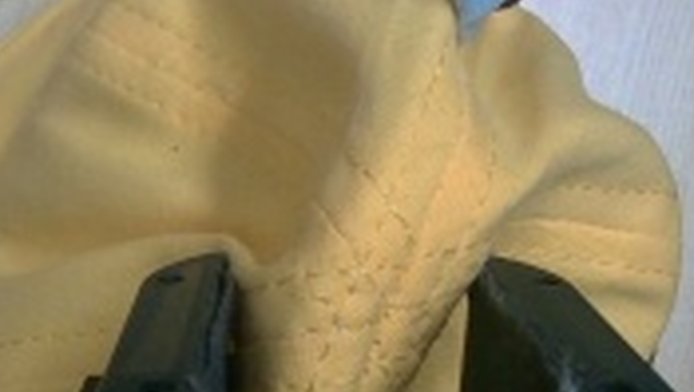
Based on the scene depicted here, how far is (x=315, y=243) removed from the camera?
0.09 m

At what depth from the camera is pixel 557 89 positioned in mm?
127

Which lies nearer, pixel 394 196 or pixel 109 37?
pixel 394 196

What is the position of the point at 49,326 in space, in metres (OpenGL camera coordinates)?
(-0.048, -0.021, -0.134)

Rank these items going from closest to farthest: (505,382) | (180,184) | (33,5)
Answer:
(505,382) < (180,184) < (33,5)

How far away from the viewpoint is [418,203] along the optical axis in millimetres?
95

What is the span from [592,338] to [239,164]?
58 millimetres

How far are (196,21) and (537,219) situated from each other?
2.35 inches

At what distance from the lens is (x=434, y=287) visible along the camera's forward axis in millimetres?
98

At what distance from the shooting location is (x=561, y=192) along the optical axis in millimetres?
135

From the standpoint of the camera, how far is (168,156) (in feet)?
0.43

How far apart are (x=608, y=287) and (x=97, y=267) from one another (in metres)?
0.08

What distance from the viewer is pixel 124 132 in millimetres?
132

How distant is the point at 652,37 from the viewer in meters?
0.25

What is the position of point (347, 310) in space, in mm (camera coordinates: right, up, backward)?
(0, -12, -92)

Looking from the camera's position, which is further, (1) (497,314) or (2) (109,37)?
(2) (109,37)
